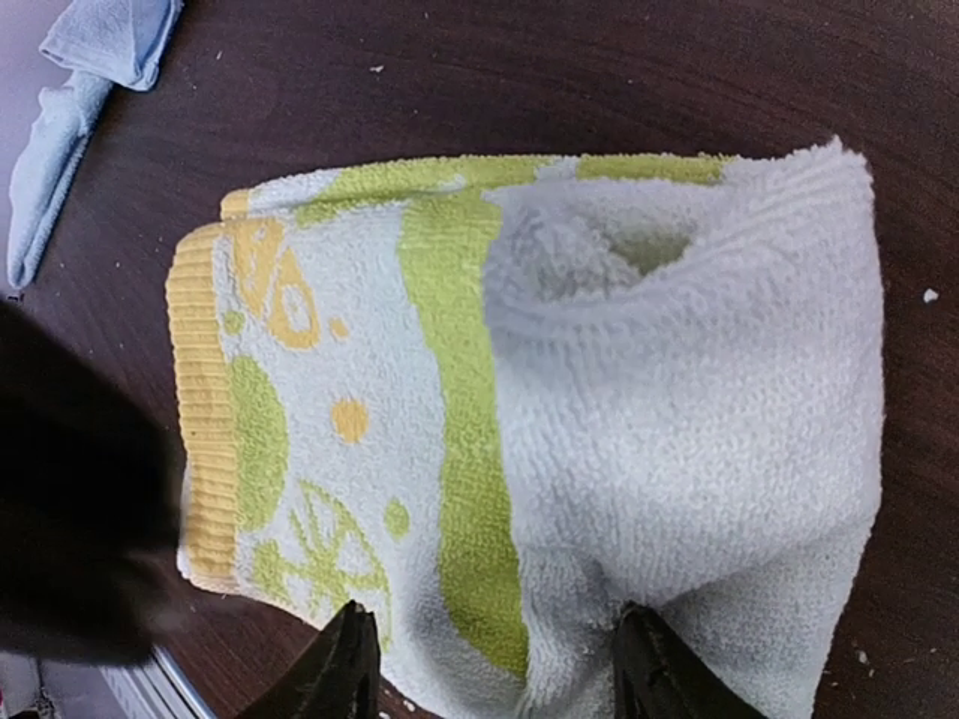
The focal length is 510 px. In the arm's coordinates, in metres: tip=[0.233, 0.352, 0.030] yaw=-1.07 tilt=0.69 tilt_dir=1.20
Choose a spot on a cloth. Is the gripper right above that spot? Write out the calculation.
Cloth: at (534, 343)
Spot straight below the gripper: (509, 617)
Error right in the image ≈ 0.019 m
Error up in the image ≈ 0.053 m
Image right, in the arm's axes = (cos(yaw), sin(yaw)) = (cos(-1.07), sin(-1.07)) = (0.480, -0.877)
Image up, in the arm's axes = (-sin(yaw), cos(yaw)) = (0.877, 0.480)
Move = error right × image right + error up × image up = 0.019 × (0.480, -0.877) + 0.053 × (0.877, 0.480) = (0.056, 0.009) m
Target = tip + move = (0.233, 0.352) + (0.056, 0.009) = (0.289, 0.361) m
Length of the move = √(0.056² + 0.009²) = 0.057 m
Lined up (within 0.02 m)? 0.057 ≥ 0.02, so no
